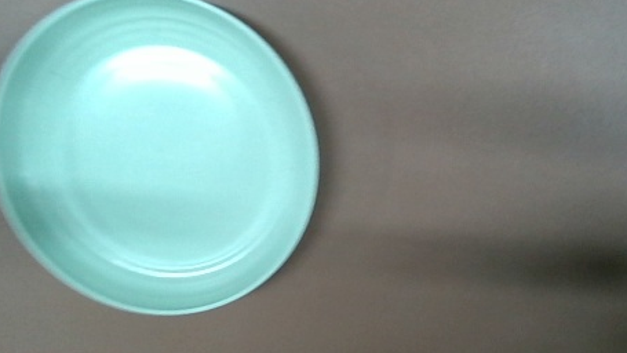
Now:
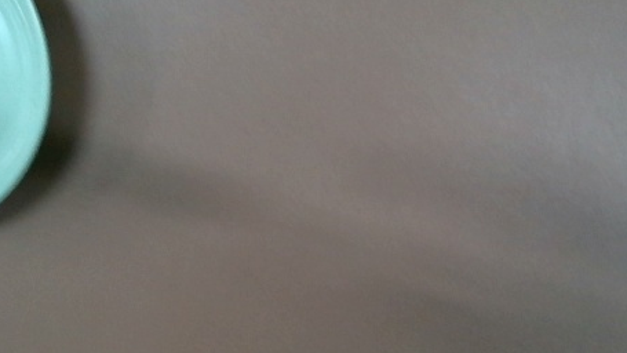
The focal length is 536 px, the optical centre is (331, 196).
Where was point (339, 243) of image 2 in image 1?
[584, 236]
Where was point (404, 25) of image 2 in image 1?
[624, 19]
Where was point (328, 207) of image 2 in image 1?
[570, 205]
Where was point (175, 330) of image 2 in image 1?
[439, 345]
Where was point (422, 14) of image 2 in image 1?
out of view
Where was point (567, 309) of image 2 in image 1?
out of view
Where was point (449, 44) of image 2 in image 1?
out of view
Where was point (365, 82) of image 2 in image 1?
[592, 80]
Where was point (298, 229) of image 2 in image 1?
[543, 231]
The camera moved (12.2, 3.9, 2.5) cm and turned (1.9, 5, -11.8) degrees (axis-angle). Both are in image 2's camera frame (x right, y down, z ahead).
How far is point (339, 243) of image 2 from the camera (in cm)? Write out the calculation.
Match in image 1: (584, 236)
Lens distortion: small
Without the rotation = (584, 236) rotated by (-1.9, -5, 11.8) degrees = (516, 297)
Disparity in x = 516 - 339 = 177 px
Pixels from centre = 516 - 331 = 185 px
Depth = (focal length * move right - pixels from centre * move ahead) / disparity = (536 * 12.2 - 185 * 2.5) / 177 = (6539.2 - 462.5) / 177 = 6076.7 / 177 = 34.3 cm
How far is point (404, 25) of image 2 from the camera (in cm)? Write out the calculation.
Match in image 1: (624, 19)
Lens distortion: small
Without the rotation = (624, 19) rotated by (-1.9, -5, 11.8) degrees = (590, 101)
Disparity in x = 590 - 404 = 186 px
Pixels from centre = 590 - 331 = 259 px
Depth = (focal length * move right - pixels from centre * move ahead) / disparity = (536 * 12.2 - 259 * 2.5) / 186 = (6539.2 - 647.5) / 186 = 5891.7 / 186 = 31.7 cm
